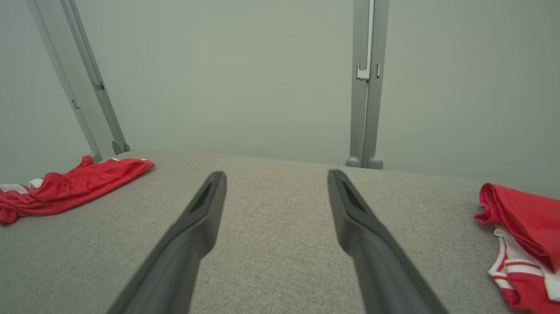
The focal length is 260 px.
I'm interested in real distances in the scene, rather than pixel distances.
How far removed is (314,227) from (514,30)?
22.32 inches

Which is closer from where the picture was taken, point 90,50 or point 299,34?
point 299,34

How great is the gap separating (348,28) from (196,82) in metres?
0.463

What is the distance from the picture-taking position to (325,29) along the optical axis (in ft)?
2.016

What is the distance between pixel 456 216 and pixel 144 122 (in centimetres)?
96.6

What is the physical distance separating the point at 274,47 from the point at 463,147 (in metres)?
0.532

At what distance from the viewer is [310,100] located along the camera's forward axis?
0.703 metres

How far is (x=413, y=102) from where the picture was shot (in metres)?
0.627

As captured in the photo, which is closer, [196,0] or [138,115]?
[196,0]

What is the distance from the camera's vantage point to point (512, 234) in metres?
0.254

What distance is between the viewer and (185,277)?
6.7 centimetres

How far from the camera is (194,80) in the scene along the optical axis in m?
0.785

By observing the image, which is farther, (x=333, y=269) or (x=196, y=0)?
(x=196, y=0)

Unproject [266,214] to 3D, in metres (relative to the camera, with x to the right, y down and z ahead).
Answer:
(-0.018, 0.077, 0.342)

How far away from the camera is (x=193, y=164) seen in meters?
0.503

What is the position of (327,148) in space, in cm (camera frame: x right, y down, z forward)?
(13.8, -2.5, 75.3)

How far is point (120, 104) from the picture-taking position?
3.045 ft

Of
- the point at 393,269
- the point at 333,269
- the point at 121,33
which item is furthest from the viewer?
the point at 121,33

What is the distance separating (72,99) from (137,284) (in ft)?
3.431

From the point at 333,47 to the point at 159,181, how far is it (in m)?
0.496

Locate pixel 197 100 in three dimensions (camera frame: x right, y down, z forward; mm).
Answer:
(-264, -183, 814)

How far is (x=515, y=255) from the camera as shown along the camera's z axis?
249mm

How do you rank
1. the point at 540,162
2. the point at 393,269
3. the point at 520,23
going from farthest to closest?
1. the point at 540,162
2. the point at 520,23
3. the point at 393,269
